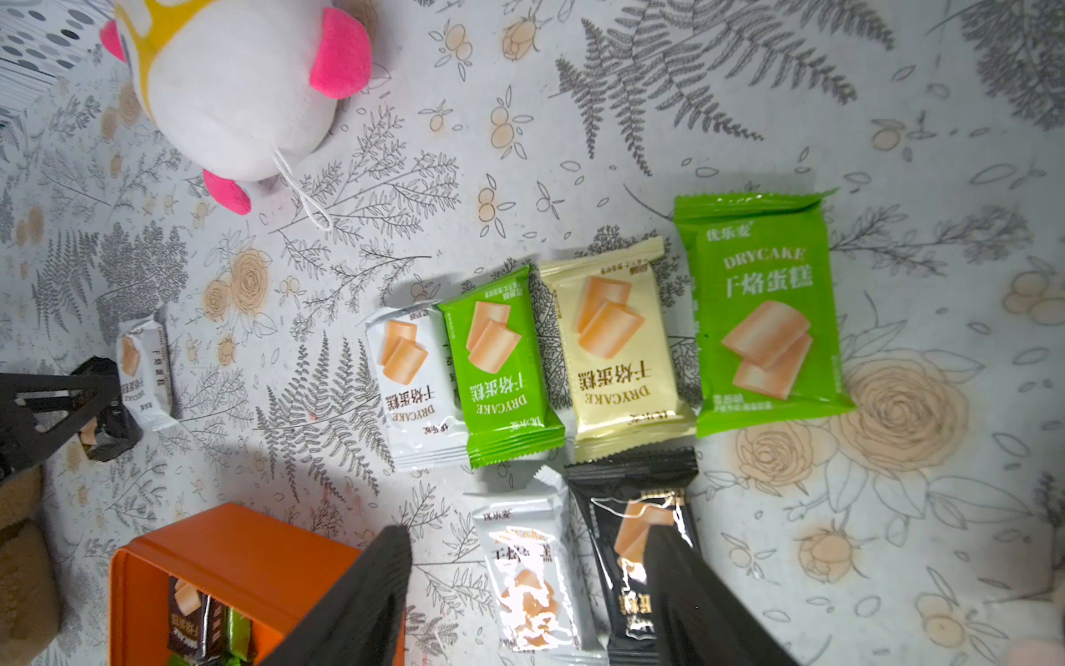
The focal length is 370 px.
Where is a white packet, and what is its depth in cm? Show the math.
Position in the image: (142, 336)
Edge pixels: (137, 320), (152, 430)
Apparent size = √((152 − 137)² + (430 − 320)²) = 111 px
Actual size ≈ 8.5 cm
Distance from the camera = focal length × actual size / apparent size = 370 × 8.5 / 111 = 28.3 cm
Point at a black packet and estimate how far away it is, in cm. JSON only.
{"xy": [630, 491], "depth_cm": 15.3}
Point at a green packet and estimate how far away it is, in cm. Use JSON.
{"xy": [756, 239], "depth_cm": 13.5}
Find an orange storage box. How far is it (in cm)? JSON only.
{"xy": [268, 567], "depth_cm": 21.1}
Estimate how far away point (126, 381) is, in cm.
30.5
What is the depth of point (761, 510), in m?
0.150
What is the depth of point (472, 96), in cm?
19.7
